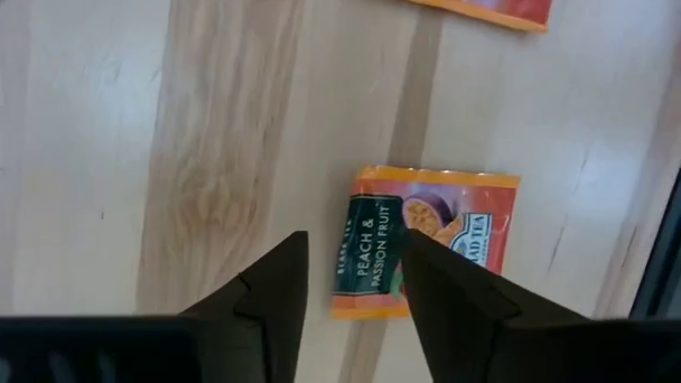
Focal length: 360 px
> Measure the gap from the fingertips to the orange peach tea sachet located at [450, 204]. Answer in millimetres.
63 mm.
